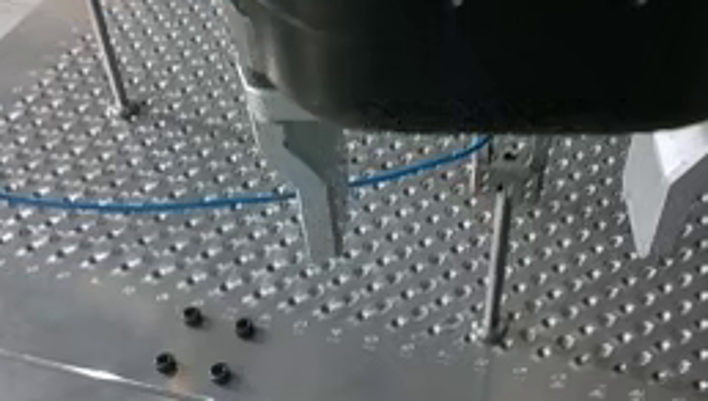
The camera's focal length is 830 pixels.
Let me check the distance from point (127, 17) to the post near (495, 284). Give it in cm. Roughly is fine. Just the number.
41

By how much does the camera's distance to point (59, 72) exceed its distance to point (251, 273) in cm? Roughly is fine. Just the number.
14

Which is nearest the camera out of the post near (495, 284) and point (37, 179)?
post near (495, 284)

Length of the straight line joining point (251, 273) and point (352, 399) in cm? Roughly is fine. Just the number.
10

Which one is deeper in the image, point (127, 17) or point (17, 352)?
point (127, 17)

Point (39, 333) is how far from the camera in cm? Roughly is fine. Just the number.
46

